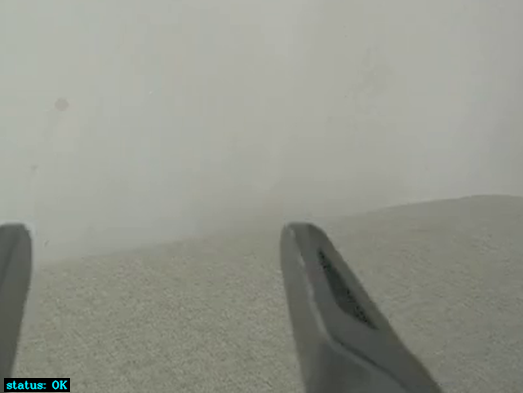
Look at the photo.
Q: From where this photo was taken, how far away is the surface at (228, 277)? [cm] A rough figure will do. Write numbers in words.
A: thirty-five centimetres
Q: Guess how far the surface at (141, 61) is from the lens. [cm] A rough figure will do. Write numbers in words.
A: forty-five centimetres
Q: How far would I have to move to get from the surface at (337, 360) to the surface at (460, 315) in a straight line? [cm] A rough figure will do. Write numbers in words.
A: thirty centimetres
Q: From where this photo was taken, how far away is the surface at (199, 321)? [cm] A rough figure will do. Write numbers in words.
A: thirty centimetres
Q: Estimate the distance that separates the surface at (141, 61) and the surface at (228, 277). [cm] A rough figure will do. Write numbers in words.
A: nineteen centimetres
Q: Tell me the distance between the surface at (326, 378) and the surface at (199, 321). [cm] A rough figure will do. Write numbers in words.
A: twenty-three centimetres
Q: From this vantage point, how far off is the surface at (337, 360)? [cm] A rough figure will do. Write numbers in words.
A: eight centimetres
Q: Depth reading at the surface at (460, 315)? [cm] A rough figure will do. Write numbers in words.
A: thirty-six centimetres
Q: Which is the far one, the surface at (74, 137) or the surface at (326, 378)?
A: the surface at (74, 137)
